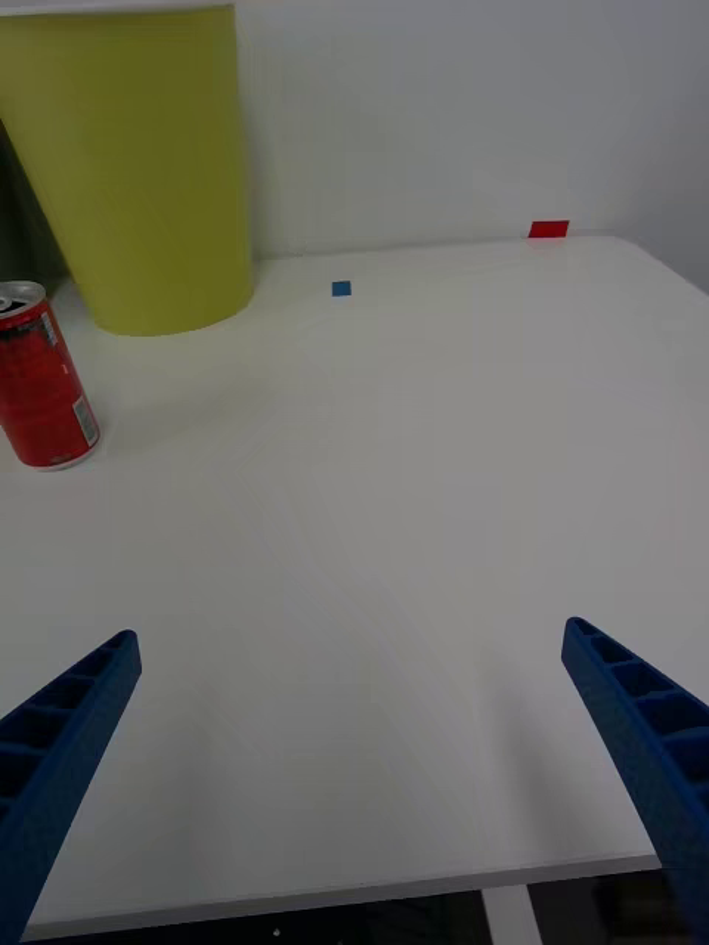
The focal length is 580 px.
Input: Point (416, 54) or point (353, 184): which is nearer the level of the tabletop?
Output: point (353, 184)
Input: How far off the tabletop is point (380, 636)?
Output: approx. 0.0 cm
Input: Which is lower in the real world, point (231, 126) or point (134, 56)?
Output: point (231, 126)
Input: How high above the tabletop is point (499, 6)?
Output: approx. 21.7 cm
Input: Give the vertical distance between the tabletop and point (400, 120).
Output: approx. 13.1 cm
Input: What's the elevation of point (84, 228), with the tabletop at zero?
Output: approx. 9.5 cm
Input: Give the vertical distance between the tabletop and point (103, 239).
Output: approx. 8.6 cm
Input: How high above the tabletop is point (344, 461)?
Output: approx. 0.0 cm
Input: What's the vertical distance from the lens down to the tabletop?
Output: approx. 21.9 cm
